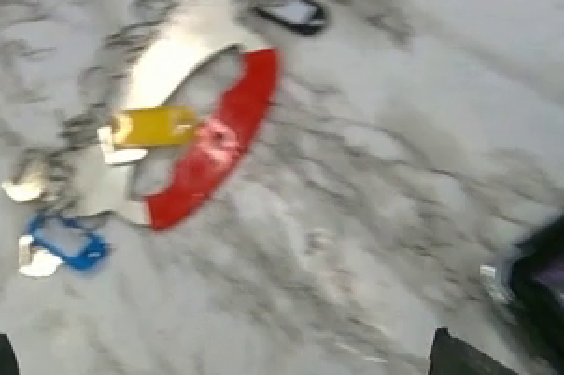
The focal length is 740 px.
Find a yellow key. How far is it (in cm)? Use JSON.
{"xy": [161, 125], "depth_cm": 39.8}
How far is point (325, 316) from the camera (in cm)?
35.7
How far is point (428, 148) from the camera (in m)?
0.37
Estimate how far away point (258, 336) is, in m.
0.36
